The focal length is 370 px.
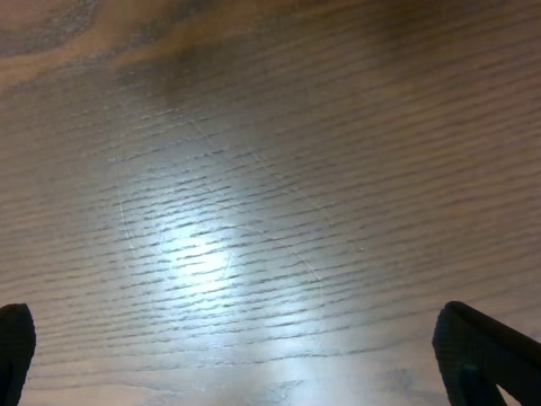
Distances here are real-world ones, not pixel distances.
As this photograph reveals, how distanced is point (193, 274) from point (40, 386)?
0.133m

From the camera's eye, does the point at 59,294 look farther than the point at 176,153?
Yes

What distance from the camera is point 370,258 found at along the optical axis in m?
0.177

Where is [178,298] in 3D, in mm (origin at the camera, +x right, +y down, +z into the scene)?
(-48, 49, 187)

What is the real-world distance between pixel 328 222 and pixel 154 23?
4.36 inches

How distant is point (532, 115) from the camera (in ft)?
0.499

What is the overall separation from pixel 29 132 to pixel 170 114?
6.5 centimetres

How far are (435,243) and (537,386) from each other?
11.3 cm

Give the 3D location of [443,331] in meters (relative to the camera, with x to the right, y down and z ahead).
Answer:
(0.041, 0.031, 0.091)

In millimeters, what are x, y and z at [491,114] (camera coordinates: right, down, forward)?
(87, -35, 152)

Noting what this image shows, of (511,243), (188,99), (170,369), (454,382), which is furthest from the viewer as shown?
(170,369)

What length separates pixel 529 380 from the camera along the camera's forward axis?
0.221ft

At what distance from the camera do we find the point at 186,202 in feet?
0.544

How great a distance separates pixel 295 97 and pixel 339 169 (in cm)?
3.6

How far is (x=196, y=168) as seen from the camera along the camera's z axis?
0.524 feet

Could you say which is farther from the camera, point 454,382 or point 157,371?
point 157,371

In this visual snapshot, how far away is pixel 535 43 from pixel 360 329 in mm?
144

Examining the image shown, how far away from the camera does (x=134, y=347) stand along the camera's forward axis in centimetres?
20.0

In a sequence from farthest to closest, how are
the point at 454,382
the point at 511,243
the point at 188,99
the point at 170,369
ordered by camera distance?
the point at 170,369
the point at 511,243
the point at 188,99
the point at 454,382

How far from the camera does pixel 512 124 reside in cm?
15.3

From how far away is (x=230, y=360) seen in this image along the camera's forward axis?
0.202 m

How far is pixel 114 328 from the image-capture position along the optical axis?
0.194 metres
